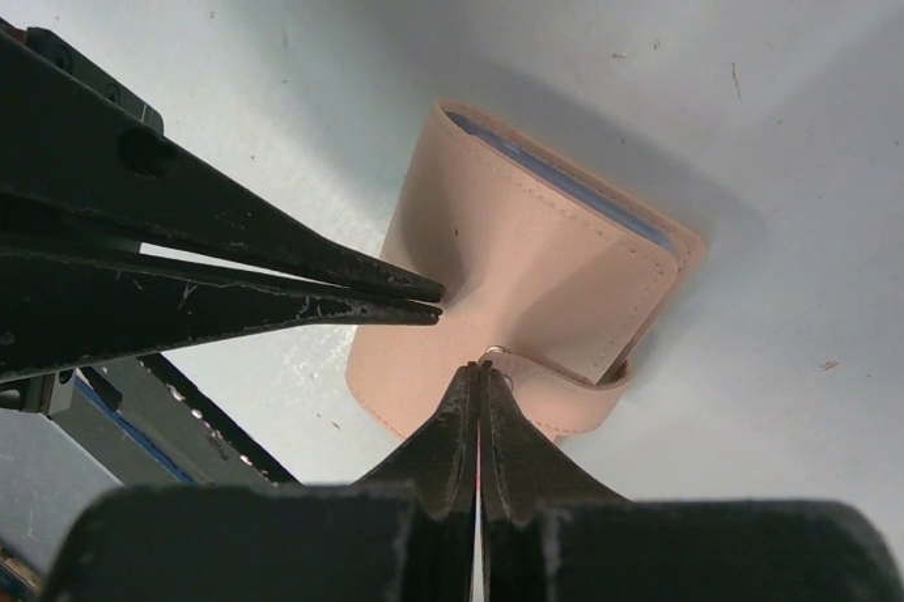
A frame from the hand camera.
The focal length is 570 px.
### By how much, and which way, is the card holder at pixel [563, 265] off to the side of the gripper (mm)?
Right 20mm

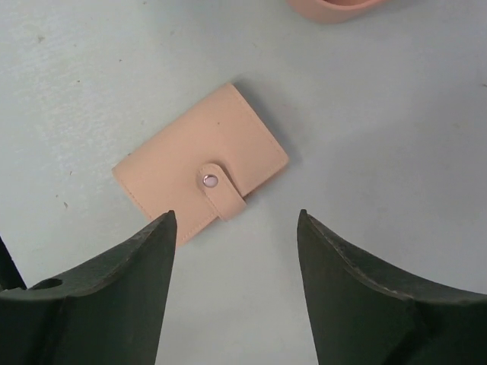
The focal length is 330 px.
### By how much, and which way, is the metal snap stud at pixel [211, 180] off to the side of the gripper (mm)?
Left 18mm

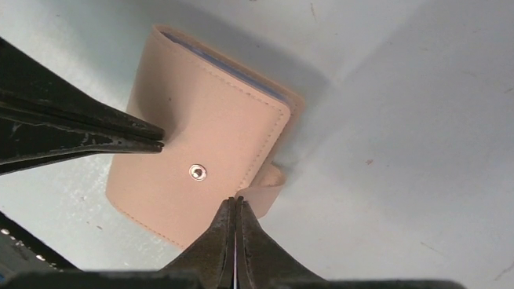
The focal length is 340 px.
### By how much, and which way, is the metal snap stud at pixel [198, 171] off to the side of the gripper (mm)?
Left 18mm

